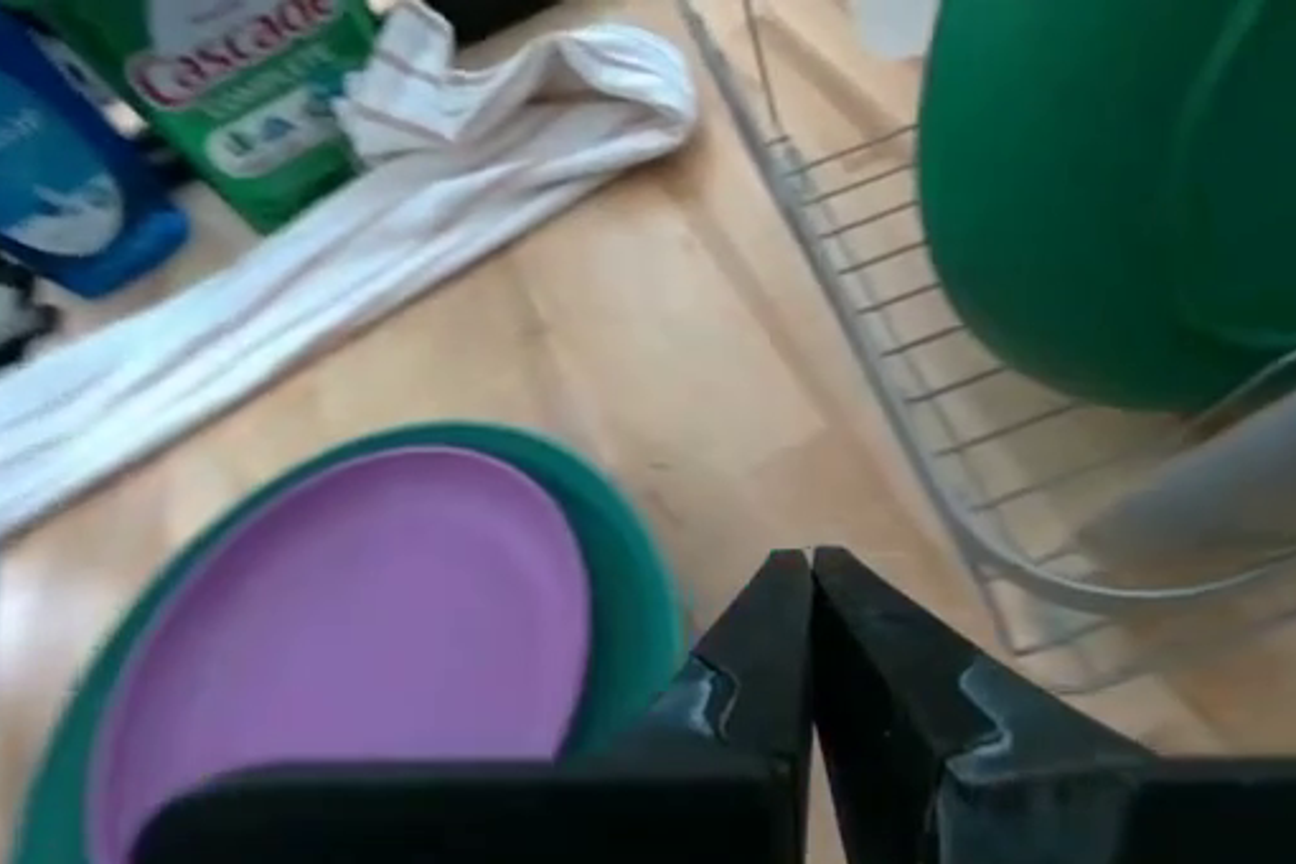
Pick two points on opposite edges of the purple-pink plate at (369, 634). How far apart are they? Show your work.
Real span ≈ 19.7 cm
Edges: (101, 737), (580, 560)
Span in pixels = √((580 − 101)² + (737 − 560)²) = 511 px
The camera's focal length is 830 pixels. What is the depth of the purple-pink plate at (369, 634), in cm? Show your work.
Distance = focal length × real span ÷ span in pixels = 830 × 19.7 ÷ 511 = 32.0 cm
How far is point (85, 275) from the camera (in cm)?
55.8
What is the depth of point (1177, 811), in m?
0.035
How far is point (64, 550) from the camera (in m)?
0.430
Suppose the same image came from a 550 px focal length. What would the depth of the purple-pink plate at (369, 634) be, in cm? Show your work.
Distance = focal length × real span ÷ span in pixels = 550 × 19.7 ÷ 511 = 21.2 cm
